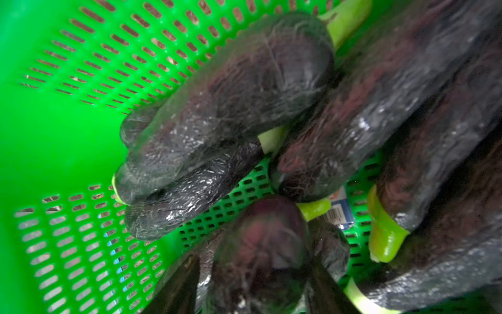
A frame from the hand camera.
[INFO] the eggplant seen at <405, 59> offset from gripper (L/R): right 5.7 centimetres
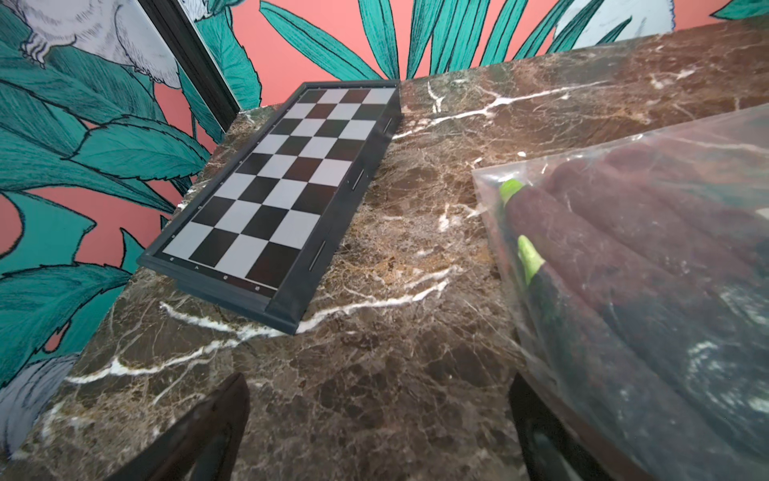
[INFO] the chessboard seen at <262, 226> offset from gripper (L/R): left 8.3 centimetres
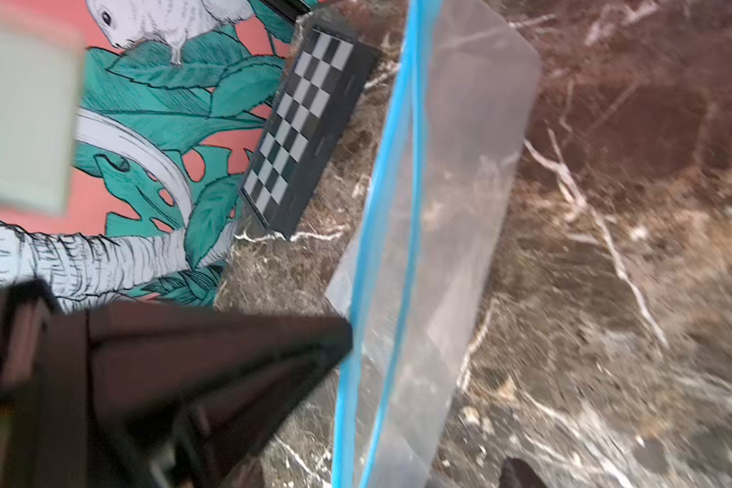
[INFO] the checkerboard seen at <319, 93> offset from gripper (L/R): left 7.3 centimetres
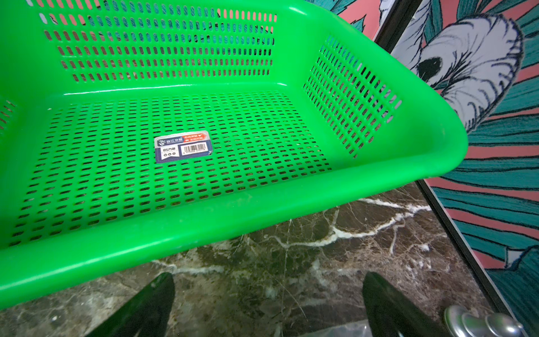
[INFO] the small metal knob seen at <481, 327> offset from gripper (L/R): right 17.6 centimetres
